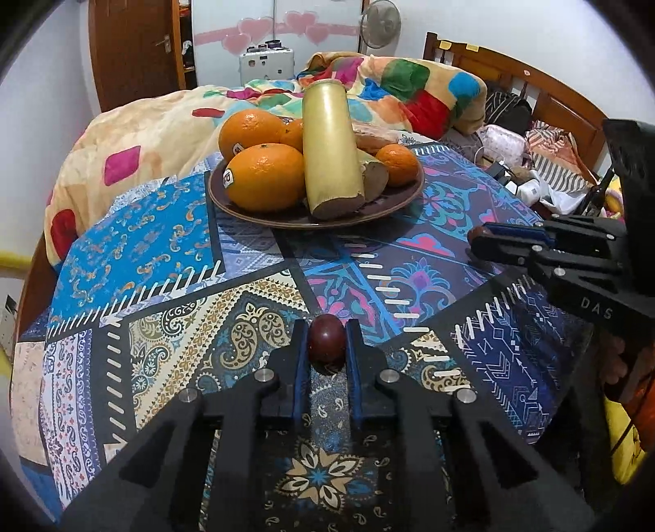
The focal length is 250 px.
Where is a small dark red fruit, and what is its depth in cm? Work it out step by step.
Position in the image: (326, 339)
Edge pixels: (327, 314), (327, 363)
Span in the image = 363 − 314 = 49 px
Physical span ≈ 2.3 cm
Depth = focal length × physical span / span in the image = 250 × 2.3 / 49 = 11.7 cm
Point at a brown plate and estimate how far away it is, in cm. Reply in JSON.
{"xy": [294, 215], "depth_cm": 17.6}
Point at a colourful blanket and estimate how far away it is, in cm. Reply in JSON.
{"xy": [144, 141], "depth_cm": 36.8}
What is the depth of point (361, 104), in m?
0.524
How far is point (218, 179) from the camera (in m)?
0.204
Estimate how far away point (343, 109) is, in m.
0.152
